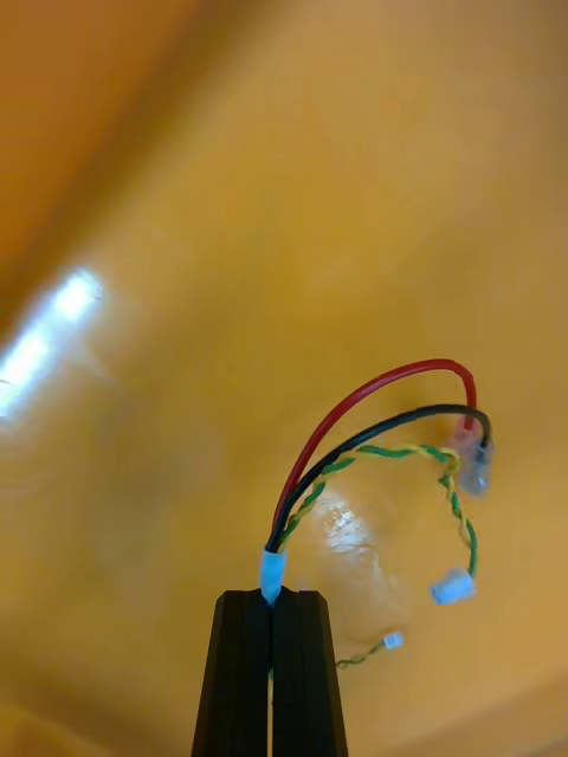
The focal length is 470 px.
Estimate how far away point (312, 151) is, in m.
0.100
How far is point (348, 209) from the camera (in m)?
0.105
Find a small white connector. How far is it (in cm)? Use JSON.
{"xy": [456, 584], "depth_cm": 15.5}
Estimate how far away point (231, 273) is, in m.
0.112
